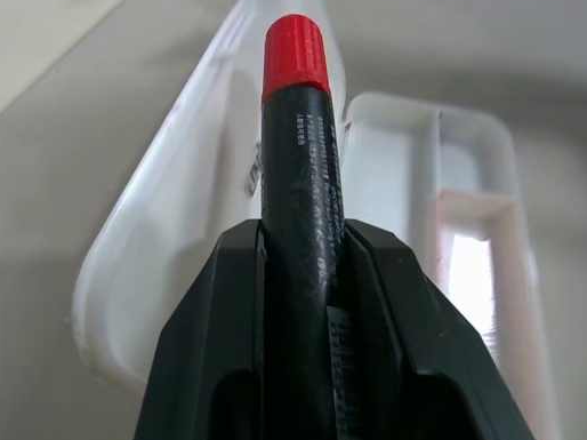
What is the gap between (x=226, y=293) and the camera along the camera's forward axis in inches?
2.63

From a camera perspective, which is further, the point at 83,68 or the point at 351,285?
the point at 83,68

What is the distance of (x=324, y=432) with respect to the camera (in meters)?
0.066

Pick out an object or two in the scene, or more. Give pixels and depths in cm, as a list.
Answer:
- red cap [295,49]: 11.8 cm

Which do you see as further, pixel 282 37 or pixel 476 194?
pixel 476 194

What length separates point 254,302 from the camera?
0.065m

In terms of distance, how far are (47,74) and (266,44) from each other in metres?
0.231

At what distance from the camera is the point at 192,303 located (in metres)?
0.068

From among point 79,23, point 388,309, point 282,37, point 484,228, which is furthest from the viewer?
point 79,23

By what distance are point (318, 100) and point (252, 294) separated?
0.197ft

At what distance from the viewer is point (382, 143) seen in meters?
0.258

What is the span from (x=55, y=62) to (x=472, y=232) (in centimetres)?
28.7

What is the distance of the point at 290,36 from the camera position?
0.397 feet

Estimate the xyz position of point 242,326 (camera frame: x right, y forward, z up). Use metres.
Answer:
(-0.007, 0.061, -0.014)

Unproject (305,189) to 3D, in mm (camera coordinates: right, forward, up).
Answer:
(2, 93, 6)

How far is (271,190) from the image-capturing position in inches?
3.77

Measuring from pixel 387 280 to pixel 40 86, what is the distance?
11.63 inches

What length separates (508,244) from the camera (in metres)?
0.227
